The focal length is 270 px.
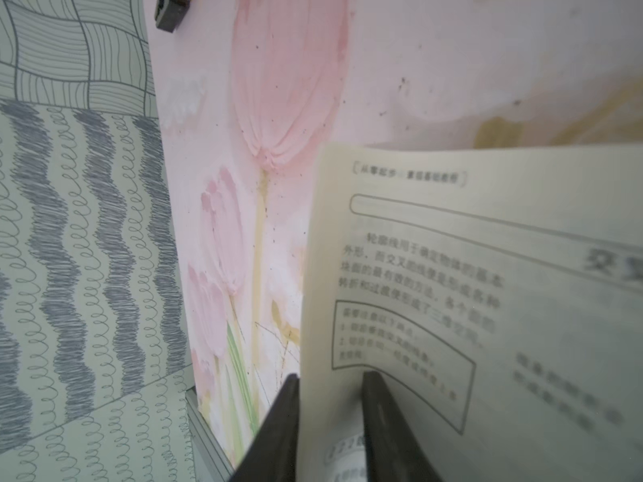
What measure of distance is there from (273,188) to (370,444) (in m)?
0.13

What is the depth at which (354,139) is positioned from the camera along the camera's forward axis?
0.364 feet

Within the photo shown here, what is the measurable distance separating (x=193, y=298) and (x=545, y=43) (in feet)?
1.21

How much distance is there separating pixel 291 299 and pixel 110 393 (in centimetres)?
36.7

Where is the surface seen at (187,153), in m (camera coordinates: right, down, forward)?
(-0.132, -0.082, 0.274)

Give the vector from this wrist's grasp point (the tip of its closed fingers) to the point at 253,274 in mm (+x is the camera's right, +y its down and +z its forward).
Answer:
(-54, -26, 106)

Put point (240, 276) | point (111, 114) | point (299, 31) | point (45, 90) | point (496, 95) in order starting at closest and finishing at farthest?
point (496, 95) → point (299, 31) → point (240, 276) → point (45, 90) → point (111, 114)

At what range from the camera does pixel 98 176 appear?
0.33 meters

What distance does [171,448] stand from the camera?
446mm

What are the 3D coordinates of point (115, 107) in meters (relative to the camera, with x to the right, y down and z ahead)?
(-0.245, -0.150, 0.333)

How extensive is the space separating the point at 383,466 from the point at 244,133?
17.7 cm

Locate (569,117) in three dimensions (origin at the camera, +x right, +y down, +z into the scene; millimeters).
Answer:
(59, -28, 61)

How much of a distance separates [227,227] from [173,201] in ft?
0.53

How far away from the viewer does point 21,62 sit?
0.922 feet

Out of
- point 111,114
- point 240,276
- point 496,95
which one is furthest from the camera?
point 111,114

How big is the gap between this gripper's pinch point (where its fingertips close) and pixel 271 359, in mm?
121

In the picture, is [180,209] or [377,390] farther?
[180,209]

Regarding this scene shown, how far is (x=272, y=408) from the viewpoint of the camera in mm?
79

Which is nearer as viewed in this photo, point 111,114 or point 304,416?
point 304,416

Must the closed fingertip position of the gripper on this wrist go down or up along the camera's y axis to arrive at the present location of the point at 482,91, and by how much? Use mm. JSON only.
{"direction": "up", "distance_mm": 88}

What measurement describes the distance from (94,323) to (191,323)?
11.0cm

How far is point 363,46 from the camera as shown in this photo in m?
0.10

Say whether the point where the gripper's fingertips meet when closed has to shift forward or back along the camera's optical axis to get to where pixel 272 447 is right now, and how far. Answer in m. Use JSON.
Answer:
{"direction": "back", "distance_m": 0.031}

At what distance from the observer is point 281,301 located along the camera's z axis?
7.03 inches

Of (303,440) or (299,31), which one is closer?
(303,440)

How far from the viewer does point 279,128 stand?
150mm

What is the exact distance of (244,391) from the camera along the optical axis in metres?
0.26
